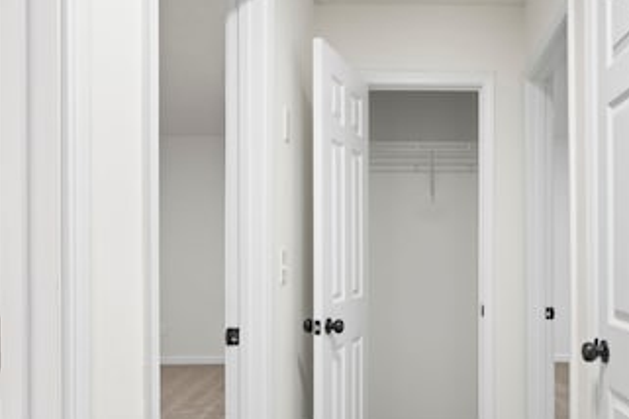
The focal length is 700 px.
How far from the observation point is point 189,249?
27.9ft

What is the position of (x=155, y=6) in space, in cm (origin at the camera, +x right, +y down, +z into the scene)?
(-32, -42, 161)

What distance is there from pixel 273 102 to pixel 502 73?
1558mm

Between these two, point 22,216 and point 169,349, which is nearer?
point 22,216

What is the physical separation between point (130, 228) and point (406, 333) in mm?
3587

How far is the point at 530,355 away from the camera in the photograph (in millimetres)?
3424

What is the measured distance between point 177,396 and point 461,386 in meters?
2.87

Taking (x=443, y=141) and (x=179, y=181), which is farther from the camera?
(x=179, y=181)

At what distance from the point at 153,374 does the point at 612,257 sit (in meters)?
1.30

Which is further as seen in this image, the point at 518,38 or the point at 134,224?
the point at 518,38

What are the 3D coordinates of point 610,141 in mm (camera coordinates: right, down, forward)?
(878, -205, 2018)

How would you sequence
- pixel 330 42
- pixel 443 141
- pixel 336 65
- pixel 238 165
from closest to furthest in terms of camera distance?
pixel 238 165, pixel 336 65, pixel 330 42, pixel 443 141

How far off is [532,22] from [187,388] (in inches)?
190

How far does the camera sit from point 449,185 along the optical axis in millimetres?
4892

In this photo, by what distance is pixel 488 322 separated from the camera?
3.56 meters

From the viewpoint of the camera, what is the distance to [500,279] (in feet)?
11.8

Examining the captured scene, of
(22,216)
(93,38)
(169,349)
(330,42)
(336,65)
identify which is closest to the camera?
(22,216)

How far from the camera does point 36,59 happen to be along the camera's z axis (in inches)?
44.8

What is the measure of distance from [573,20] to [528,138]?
1.13m

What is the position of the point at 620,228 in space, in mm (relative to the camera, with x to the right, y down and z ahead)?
(864, 48, 1895)

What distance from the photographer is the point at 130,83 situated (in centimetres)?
149

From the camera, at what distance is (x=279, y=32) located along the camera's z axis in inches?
114

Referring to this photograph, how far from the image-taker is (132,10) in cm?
151
